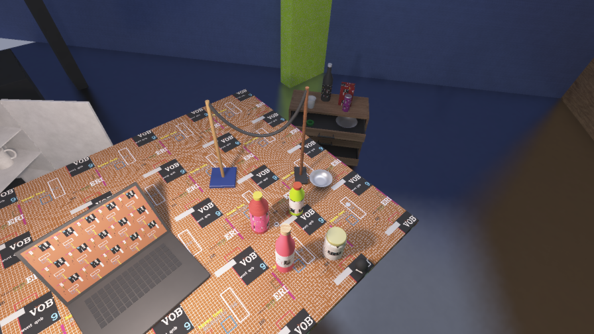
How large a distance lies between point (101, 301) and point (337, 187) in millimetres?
888

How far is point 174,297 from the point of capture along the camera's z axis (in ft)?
3.027

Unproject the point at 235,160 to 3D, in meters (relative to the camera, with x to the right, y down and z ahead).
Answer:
(-0.270, -0.031, 1.335)

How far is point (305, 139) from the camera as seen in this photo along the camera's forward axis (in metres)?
1.443

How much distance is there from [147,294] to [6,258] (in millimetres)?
508

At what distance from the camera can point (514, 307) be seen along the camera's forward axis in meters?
1.827

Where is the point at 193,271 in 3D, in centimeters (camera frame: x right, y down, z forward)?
(-33.2, 33.7, 97.9)

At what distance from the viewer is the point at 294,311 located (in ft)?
3.021

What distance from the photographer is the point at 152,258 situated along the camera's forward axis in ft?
3.289

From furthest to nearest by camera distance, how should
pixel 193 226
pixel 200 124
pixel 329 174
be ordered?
pixel 200 124 → pixel 329 174 → pixel 193 226

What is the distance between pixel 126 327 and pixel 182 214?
0.395 meters

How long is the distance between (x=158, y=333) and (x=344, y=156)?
1885 mm

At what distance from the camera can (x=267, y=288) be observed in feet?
3.160

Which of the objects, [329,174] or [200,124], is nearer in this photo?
[329,174]

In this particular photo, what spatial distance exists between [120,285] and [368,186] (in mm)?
947

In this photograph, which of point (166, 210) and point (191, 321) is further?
point (166, 210)

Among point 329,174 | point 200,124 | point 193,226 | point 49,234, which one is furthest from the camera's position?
point 200,124

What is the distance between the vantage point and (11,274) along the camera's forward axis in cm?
96.1

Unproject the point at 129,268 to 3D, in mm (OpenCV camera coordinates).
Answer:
(-538, 327, 976)

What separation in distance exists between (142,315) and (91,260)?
0.765ft

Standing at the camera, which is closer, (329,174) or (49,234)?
(49,234)

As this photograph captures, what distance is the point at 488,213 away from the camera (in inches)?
89.92

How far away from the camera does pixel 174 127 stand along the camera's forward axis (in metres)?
1.463
